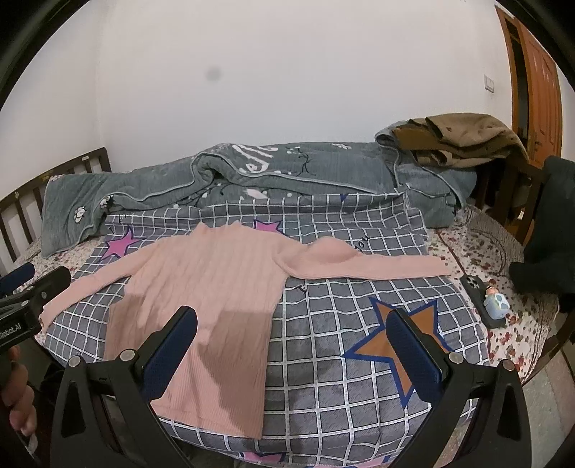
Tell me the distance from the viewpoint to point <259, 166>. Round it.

71 centimetres

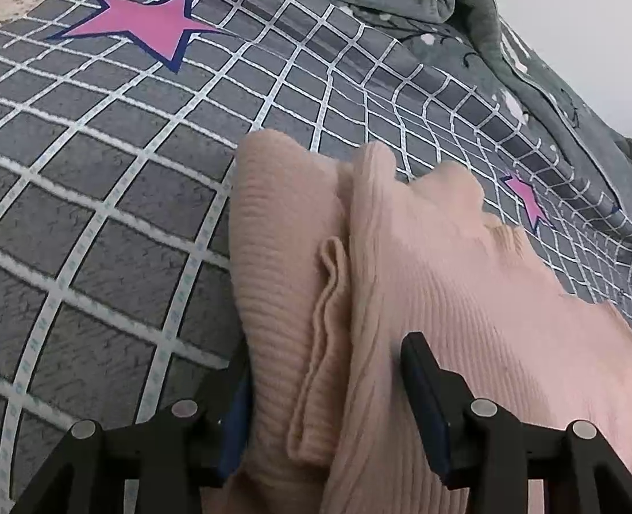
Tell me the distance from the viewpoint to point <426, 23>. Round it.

38 centimetres

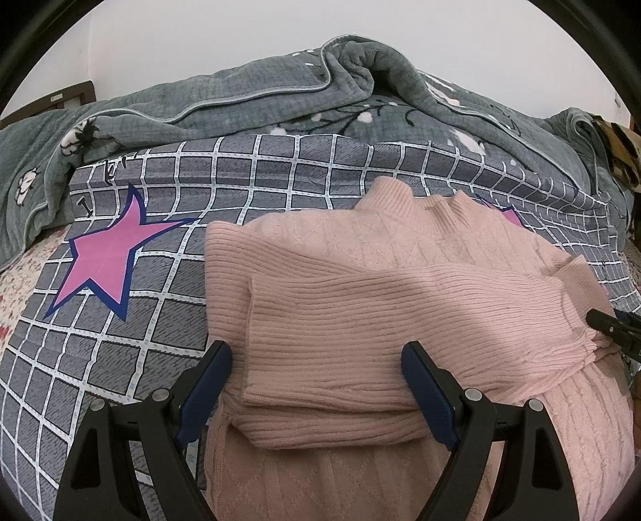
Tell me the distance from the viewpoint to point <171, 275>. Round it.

16 centimetres

